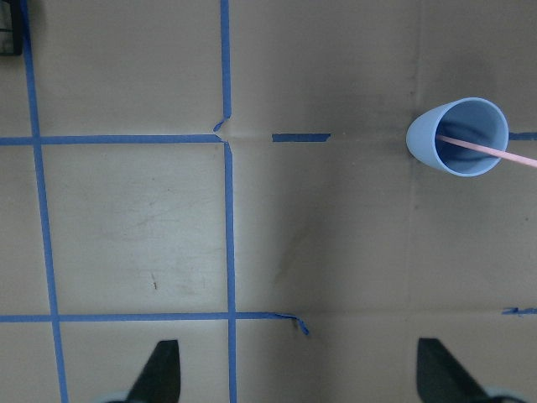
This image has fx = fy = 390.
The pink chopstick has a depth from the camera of 0.382 m.
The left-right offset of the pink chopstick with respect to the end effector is 0.231 m to the right.
